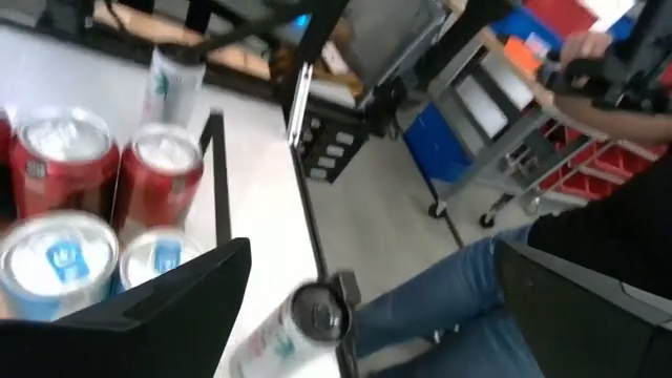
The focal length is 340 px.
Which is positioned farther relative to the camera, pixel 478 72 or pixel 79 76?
pixel 478 72

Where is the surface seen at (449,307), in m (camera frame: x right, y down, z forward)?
(0.296, 0.306, 0.903)

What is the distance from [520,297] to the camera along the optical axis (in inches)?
3.65

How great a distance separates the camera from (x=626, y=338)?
63 millimetres

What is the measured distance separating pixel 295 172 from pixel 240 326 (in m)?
0.30

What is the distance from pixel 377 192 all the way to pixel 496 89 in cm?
103.0

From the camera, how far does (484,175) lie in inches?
87.35

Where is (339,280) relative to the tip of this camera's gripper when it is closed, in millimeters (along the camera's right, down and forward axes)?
(-9, 95, 328)

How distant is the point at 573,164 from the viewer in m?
2.24

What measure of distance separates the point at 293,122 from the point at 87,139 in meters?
0.43

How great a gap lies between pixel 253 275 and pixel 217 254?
1.203 feet

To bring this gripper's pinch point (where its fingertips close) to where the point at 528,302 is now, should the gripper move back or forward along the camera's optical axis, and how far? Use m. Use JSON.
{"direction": "back", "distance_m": 0.020}

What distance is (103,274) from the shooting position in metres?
0.19

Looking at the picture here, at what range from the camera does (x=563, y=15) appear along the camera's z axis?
5.312ft

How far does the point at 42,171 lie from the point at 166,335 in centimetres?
24.0

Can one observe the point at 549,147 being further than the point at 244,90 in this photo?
Yes

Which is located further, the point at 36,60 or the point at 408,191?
the point at 408,191

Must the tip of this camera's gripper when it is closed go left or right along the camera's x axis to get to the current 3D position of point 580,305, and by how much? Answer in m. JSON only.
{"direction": "right", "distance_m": 0.042}

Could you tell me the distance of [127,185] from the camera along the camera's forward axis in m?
0.28

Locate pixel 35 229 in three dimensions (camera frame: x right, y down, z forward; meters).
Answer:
(-0.168, 0.020, 0.186)

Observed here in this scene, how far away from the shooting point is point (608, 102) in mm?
465

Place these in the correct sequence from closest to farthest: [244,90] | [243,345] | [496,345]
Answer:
[243,345] < [244,90] < [496,345]

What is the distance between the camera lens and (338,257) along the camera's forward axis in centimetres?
160.2

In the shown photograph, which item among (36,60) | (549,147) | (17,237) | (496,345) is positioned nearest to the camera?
(17,237)

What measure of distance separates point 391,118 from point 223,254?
77.4 centimetres

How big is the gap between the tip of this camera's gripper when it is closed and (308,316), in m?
0.18

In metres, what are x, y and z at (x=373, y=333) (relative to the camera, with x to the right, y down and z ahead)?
(0.105, 0.431, 1.036)
